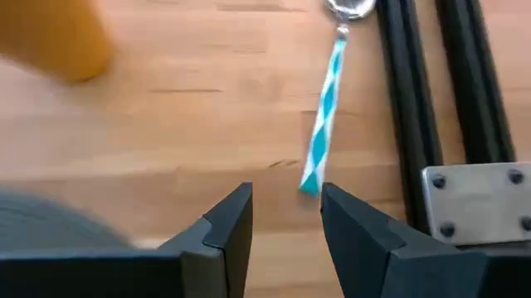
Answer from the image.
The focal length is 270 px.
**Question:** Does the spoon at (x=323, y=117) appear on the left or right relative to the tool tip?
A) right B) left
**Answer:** A) right

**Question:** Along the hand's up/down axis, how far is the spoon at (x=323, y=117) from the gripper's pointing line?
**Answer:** up: 7 mm

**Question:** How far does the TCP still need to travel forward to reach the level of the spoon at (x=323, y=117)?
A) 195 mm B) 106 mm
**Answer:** B) 106 mm

